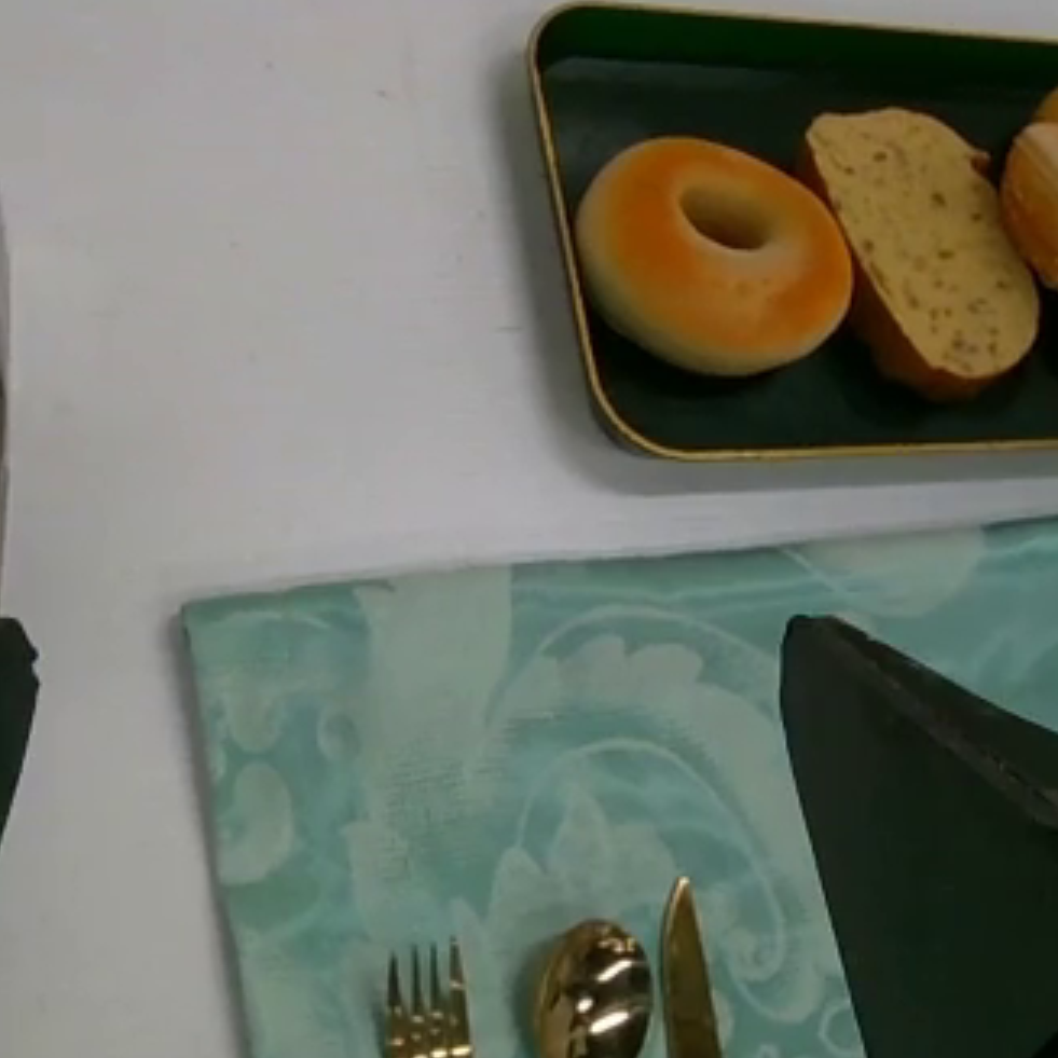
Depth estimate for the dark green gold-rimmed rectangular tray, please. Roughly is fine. 488 mm or so.
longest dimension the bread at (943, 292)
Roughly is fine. 114 mm end to end.
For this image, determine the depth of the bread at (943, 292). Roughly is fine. 455 mm, roughly.
